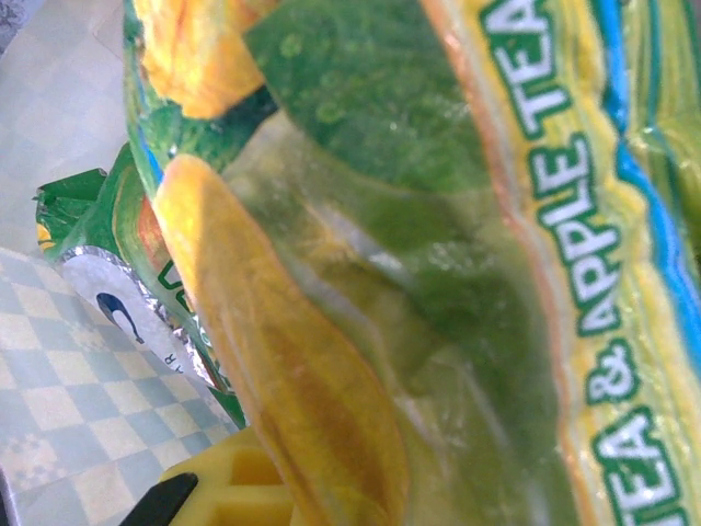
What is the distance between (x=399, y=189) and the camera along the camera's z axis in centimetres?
5.4

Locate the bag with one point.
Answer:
[123, 247]

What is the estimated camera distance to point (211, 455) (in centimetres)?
6.8

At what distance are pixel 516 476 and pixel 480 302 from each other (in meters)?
0.02

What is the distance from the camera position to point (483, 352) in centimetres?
5.2

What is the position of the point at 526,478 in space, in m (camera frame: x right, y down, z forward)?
(0.020, 0.025, 0.049)

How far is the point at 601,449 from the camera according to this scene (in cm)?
4.9

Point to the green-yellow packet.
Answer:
[438,274]

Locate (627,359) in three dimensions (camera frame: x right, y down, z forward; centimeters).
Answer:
(3.3, 1.2, 5.1)

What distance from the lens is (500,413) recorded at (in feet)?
0.17

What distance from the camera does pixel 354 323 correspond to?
56 millimetres

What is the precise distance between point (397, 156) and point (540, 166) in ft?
0.06

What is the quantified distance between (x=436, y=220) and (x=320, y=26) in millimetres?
28

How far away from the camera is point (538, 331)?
0.05 meters

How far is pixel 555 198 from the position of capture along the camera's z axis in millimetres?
52
